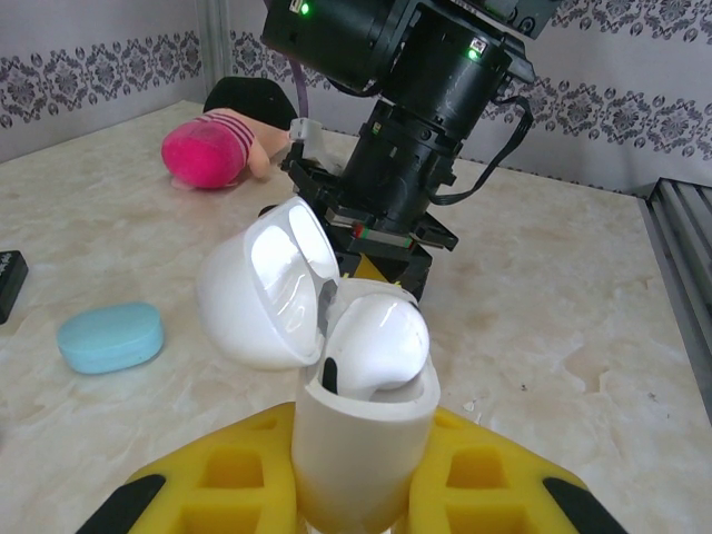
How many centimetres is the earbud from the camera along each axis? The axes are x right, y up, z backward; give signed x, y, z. (0.4, -1.1, -6.3)
